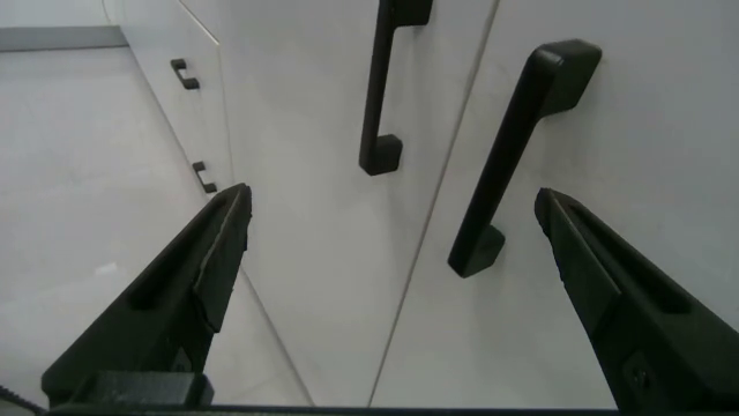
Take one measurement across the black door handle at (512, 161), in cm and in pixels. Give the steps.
Real size ≈ 9.9 cm
Endpoints: (457, 272), (573, 39)
Size in pixels = √((573 − 457)² + (272 − 39)²) = 260 px
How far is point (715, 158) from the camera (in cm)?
9.8
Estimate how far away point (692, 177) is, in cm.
10.3
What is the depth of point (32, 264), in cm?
81.7
